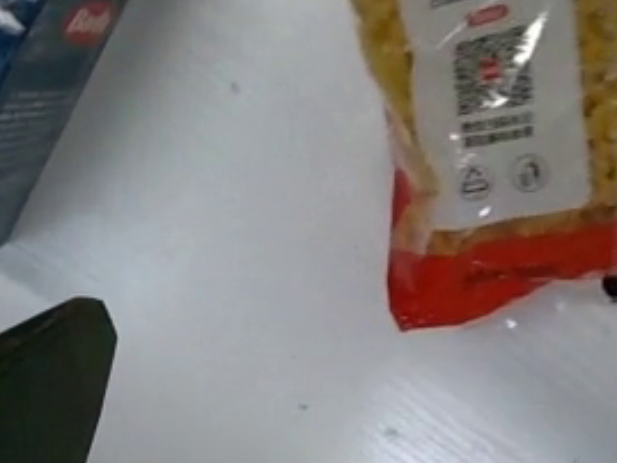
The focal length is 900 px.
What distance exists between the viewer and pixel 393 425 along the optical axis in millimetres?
344

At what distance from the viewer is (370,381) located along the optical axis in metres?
0.341

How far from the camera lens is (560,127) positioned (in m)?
0.255

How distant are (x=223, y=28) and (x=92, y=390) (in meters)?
0.197

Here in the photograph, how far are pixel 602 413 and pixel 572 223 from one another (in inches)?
4.05

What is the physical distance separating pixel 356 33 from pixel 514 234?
0.316ft

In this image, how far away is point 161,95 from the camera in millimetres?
328

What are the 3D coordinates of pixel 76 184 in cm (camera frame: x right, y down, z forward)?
(-8.4, -1.8, 34.1)

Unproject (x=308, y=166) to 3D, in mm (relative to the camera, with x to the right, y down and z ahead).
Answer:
(1, -24, 326)

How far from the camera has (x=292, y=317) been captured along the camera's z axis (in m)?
0.340

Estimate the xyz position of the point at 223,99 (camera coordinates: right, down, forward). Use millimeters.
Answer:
(-30, -47, 325)

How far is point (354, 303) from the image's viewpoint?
33.5 cm

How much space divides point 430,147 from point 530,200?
34mm

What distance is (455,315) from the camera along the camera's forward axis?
0.284 metres

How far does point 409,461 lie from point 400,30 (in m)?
0.168

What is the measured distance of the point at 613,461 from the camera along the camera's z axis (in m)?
0.335

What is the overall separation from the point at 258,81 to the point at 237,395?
11.9cm

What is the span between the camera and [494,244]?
0.267 metres
